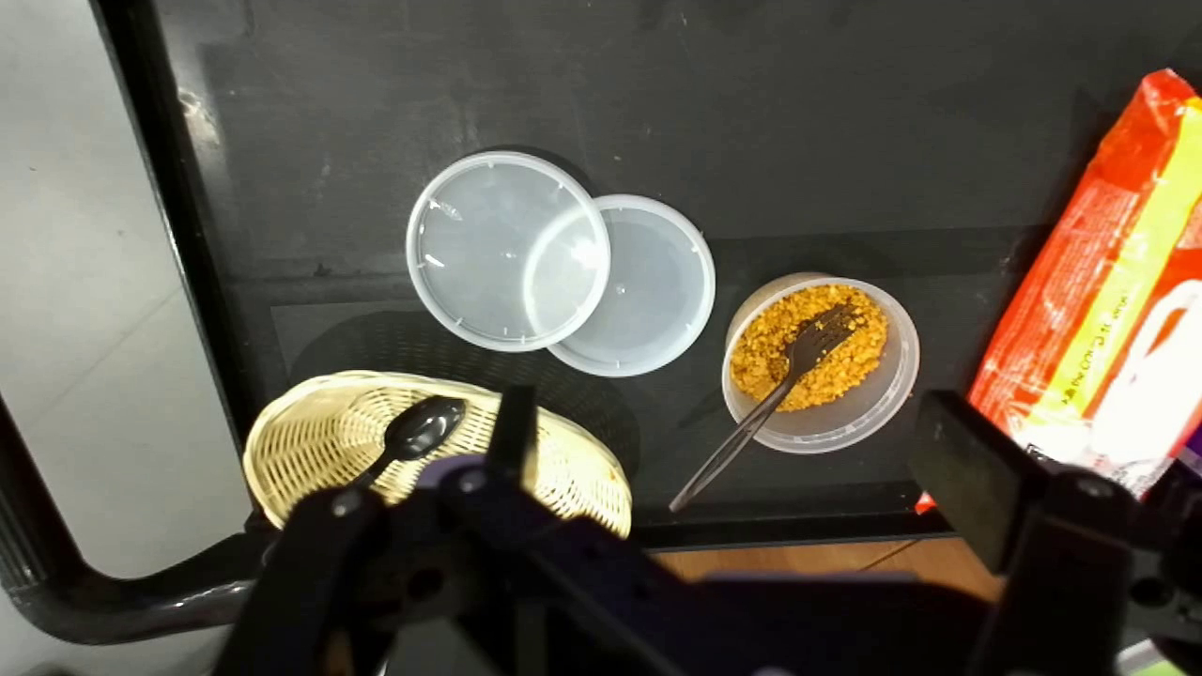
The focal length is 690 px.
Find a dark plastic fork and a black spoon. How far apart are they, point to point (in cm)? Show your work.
Dark plastic fork: at (771, 399), depth ~ 42.5 cm
Black spoon: at (423, 428), depth ~ 44.7 cm
Gap across the image ~ 22.1 cm
Depth gap = 44.7 - 42.5 = 2.2 cm
Total distance = sqrt(gap across the image**2 + depth gap**2) = sqrt(22.1**2 + 2.2**2) = 22.2 cm
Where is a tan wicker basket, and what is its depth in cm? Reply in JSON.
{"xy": [315, 452], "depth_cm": 45.0}
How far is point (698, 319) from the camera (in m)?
0.44
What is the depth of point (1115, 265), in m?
0.39
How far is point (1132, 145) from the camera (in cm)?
37.8
